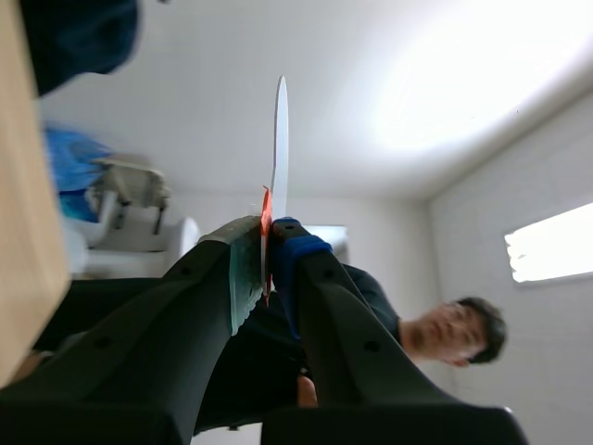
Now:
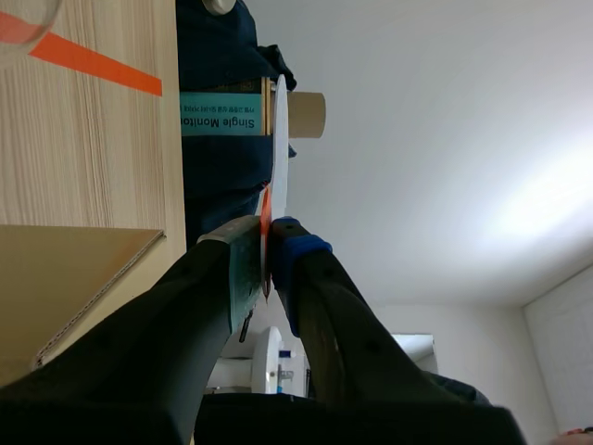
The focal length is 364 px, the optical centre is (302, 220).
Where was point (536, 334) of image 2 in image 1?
[435, 226]
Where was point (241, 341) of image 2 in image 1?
[156, 234]
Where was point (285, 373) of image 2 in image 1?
hidden
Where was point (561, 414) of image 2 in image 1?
[445, 291]
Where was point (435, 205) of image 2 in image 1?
[355, 87]
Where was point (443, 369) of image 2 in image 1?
[354, 259]
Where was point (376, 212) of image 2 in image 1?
[295, 92]
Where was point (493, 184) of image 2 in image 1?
[414, 66]
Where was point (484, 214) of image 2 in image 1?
[402, 101]
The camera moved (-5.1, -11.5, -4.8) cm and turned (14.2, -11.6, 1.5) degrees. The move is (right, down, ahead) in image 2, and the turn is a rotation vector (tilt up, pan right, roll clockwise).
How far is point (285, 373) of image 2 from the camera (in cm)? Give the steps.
Same point in image 1: hidden, so can't triangulate
Depth ≈ 243.7 cm
